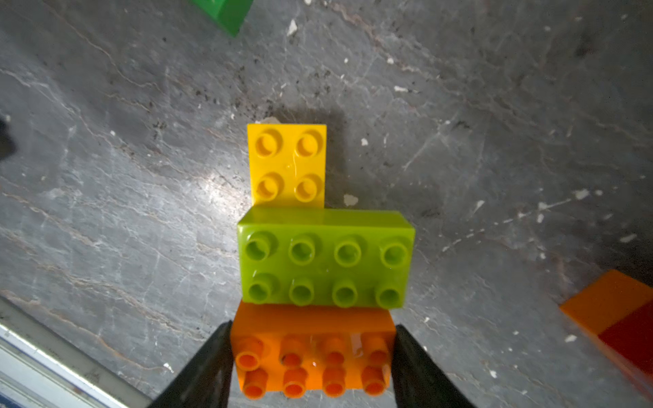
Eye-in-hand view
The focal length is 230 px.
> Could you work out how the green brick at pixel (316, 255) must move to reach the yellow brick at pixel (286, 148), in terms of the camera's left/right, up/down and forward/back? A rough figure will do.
1 cm left, 4 cm up, 1 cm forward
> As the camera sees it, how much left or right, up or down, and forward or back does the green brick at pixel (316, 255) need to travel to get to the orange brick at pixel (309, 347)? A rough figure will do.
0 cm left, 3 cm down, 0 cm forward
